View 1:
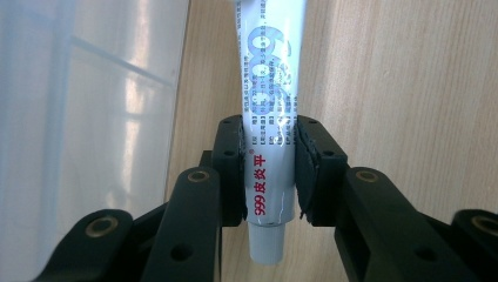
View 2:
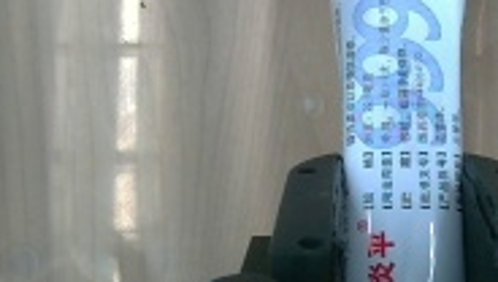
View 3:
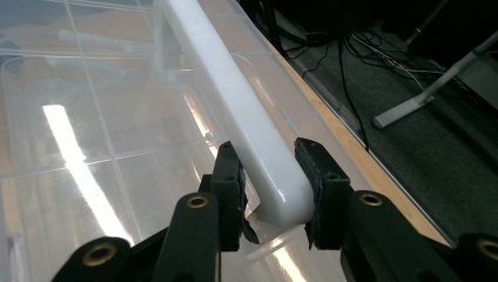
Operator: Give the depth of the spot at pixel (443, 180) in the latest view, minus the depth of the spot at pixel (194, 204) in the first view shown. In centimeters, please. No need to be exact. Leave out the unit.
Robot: 118
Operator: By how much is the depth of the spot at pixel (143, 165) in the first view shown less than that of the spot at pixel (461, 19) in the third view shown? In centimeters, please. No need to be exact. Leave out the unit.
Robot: 132
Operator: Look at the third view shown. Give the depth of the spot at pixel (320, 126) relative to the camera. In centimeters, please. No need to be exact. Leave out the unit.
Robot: 40
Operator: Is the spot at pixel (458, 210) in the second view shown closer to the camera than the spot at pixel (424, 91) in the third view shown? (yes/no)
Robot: Yes.
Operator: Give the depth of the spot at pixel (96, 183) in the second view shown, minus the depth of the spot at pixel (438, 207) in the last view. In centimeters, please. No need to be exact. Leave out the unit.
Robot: -100
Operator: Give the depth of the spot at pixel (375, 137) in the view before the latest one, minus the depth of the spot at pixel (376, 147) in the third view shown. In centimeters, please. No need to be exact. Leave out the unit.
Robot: -118
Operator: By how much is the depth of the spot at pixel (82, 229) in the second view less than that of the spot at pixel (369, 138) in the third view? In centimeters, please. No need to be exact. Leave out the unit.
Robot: 113
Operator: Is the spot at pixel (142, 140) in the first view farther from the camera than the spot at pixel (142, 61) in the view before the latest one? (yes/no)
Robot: No.
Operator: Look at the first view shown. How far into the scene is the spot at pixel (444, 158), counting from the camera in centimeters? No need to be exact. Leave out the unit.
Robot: 14
